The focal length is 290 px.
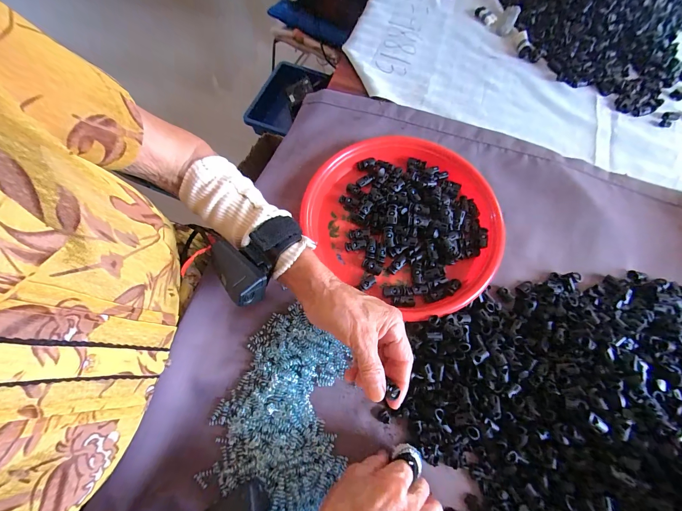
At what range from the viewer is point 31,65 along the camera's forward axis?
167 millimetres

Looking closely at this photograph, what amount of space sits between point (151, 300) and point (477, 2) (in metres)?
0.745

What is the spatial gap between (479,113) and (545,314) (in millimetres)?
331

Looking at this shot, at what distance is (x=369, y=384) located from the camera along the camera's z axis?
252 mm

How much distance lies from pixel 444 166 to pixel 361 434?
1.182 ft

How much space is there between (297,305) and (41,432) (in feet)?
0.740

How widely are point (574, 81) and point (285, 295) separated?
591 millimetres

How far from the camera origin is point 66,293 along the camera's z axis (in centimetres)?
19.1

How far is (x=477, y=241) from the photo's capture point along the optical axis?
15.12 inches

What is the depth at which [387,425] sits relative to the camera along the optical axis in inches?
12.72

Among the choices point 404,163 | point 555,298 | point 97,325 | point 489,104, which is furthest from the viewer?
point 489,104

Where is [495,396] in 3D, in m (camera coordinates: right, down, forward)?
(0.160, 0.146, 0.303)

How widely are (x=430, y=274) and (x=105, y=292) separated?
0.324 meters

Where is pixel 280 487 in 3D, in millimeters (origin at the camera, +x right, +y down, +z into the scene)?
(-59, 227, 286)

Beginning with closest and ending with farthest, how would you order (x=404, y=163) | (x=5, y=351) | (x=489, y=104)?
(x=5, y=351)
(x=404, y=163)
(x=489, y=104)

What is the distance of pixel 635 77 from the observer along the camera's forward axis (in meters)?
0.497

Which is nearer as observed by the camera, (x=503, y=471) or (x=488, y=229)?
(x=503, y=471)

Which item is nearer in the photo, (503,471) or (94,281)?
(94,281)

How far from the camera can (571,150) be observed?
0.447 m

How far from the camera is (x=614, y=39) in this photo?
1.644ft

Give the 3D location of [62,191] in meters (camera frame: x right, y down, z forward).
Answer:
(-0.173, -0.040, 0.182)

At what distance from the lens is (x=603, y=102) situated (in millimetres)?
484

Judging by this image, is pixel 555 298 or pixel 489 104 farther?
pixel 489 104
